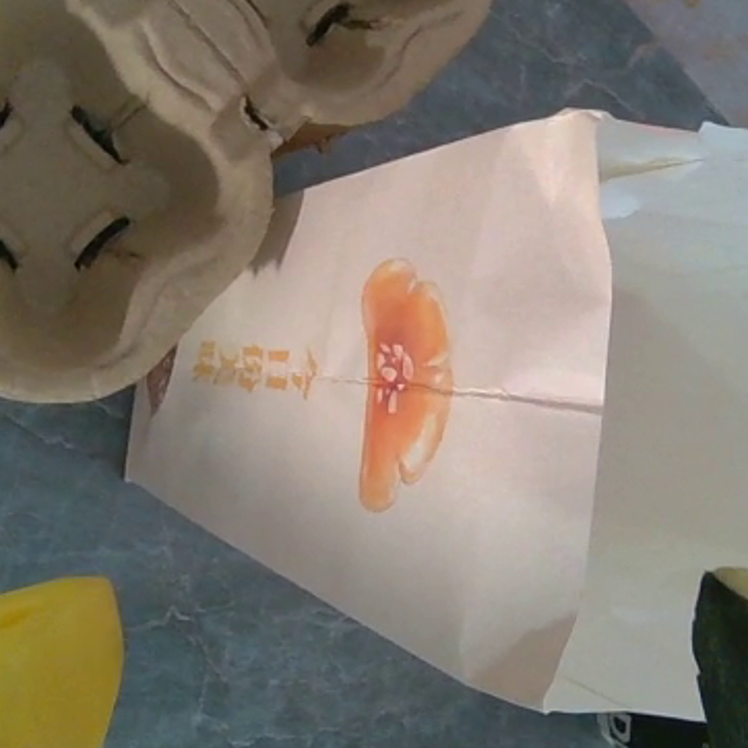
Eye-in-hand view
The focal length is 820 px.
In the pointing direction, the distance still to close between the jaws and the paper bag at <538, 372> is 64 millimetres.
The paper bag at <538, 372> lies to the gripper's right.
